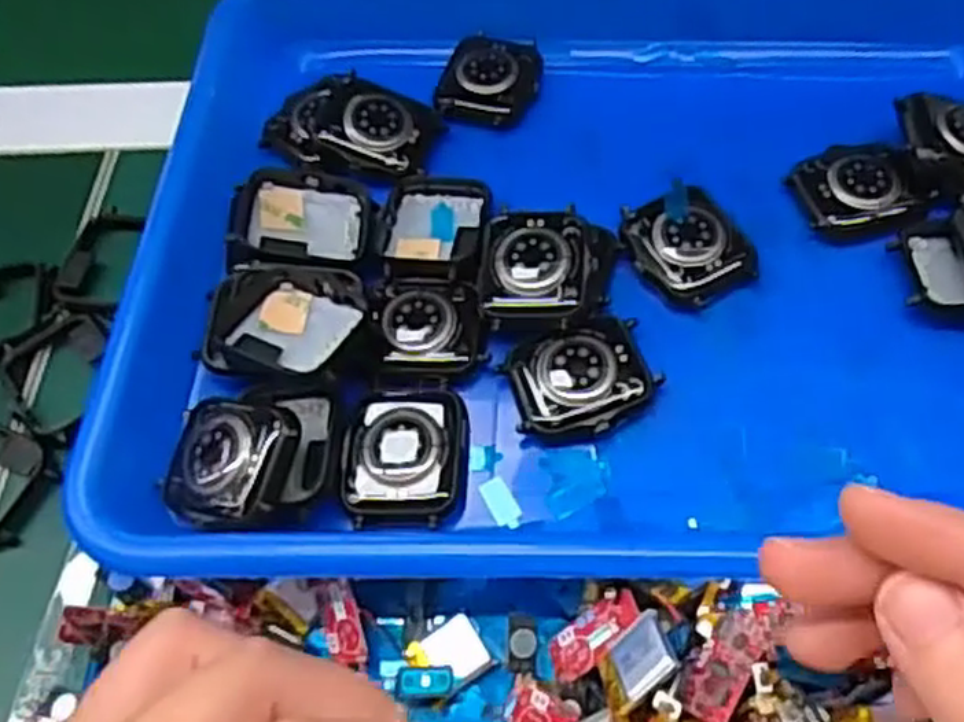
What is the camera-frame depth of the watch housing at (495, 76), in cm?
37.8
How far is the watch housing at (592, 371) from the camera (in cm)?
30.1
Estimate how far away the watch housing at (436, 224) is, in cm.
33.5
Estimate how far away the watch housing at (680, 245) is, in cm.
32.9
